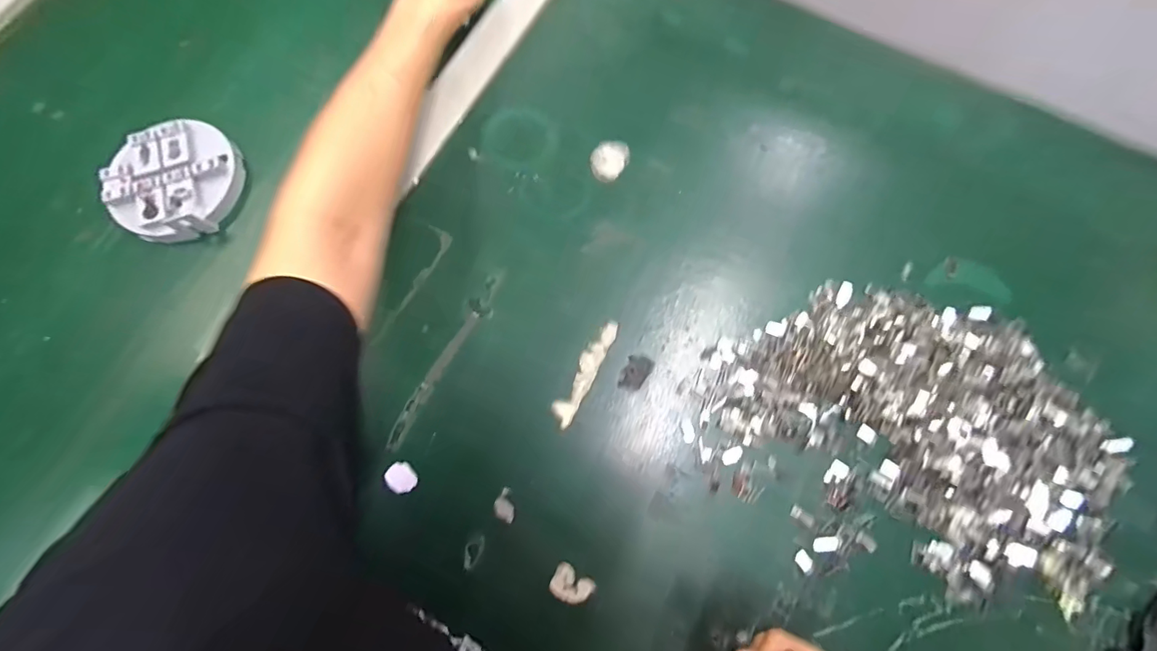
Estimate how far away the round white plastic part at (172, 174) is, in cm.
39.6
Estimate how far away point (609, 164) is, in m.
0.391
